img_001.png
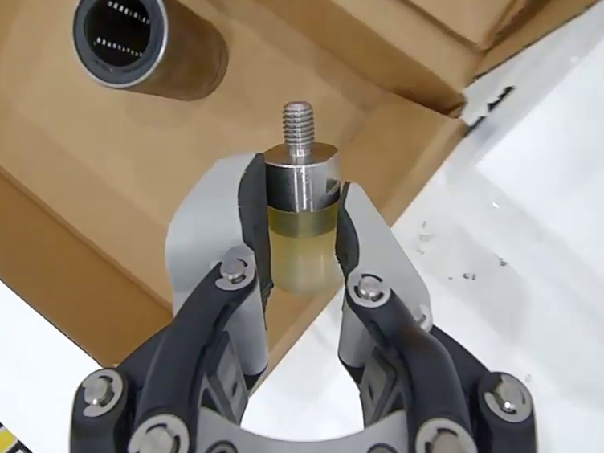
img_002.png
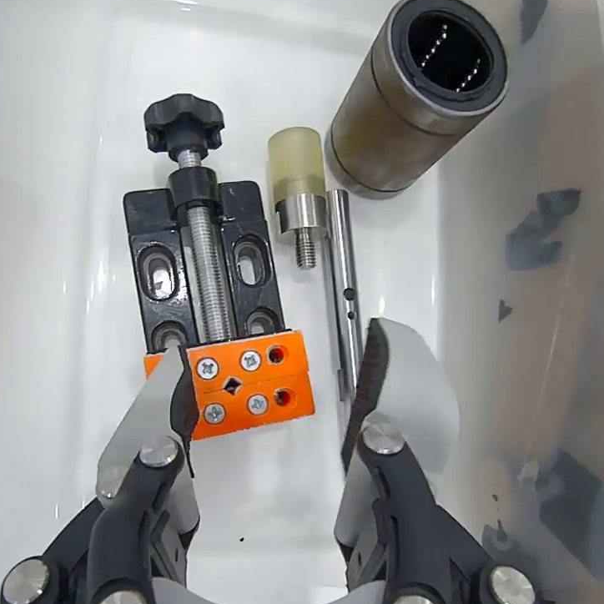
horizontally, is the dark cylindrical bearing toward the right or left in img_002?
right
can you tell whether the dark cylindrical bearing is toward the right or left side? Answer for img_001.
left
